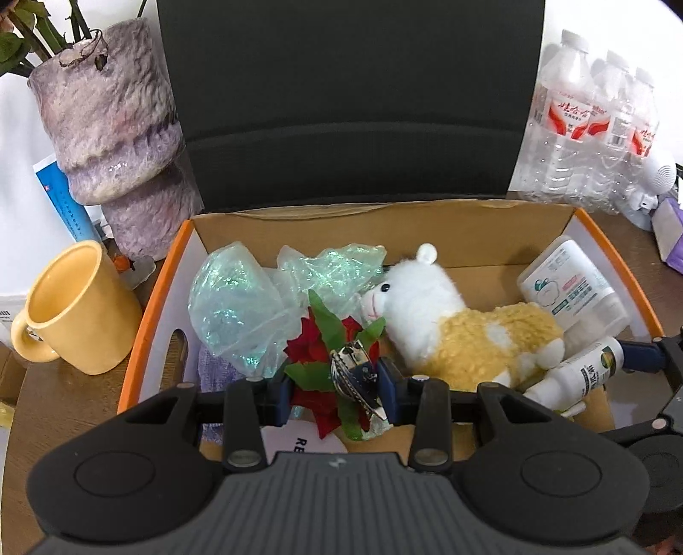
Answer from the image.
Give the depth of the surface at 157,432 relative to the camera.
6.2 centimetres.
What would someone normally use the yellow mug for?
It is normally used for drinking beverages such as coffee or tea.
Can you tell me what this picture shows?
A black gripper reaches over an open box holding a plush toy, a red artificial flower, white bottles and shimmery plastic, with a yellow mug, a vase and clear water bottles around it.
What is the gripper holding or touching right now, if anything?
A small shiny metallic object
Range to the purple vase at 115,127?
Maybe 18.1 centimetres.
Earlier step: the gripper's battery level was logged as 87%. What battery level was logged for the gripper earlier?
87%
